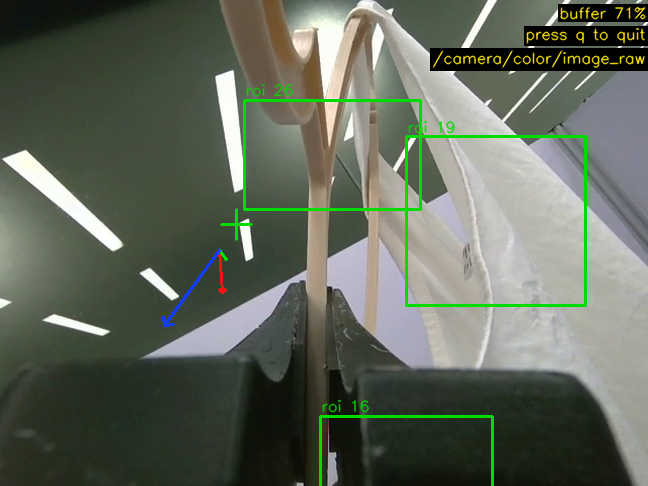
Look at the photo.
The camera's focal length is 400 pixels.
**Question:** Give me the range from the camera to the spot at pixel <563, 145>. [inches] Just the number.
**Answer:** 35.0

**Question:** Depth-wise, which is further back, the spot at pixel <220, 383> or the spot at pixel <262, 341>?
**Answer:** spot at pixel <262, 341>

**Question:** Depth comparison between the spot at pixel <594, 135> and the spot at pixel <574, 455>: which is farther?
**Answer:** spot at pixel <594, 135>

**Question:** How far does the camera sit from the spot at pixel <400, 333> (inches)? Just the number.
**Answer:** 29.9

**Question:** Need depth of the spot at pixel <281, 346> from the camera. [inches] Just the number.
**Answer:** 3.5

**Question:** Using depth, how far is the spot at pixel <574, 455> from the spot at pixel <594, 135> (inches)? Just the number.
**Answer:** 40.2

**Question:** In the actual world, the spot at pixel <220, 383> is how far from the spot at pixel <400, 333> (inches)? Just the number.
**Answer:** 29.6

